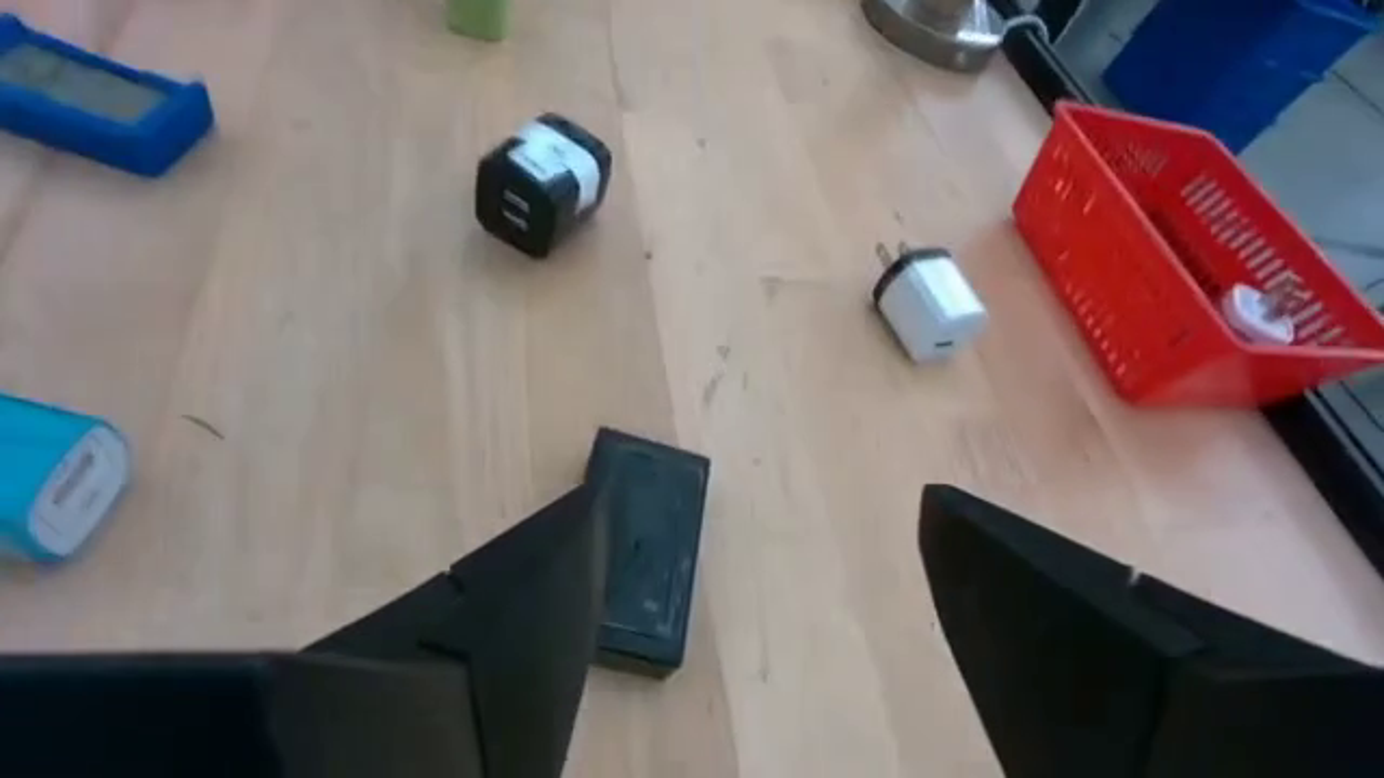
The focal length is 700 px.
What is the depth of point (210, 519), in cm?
17.0
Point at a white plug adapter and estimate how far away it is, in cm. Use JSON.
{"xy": [928, 305], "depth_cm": 26.5}
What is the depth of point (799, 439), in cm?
24.1
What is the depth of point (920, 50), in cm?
44.7
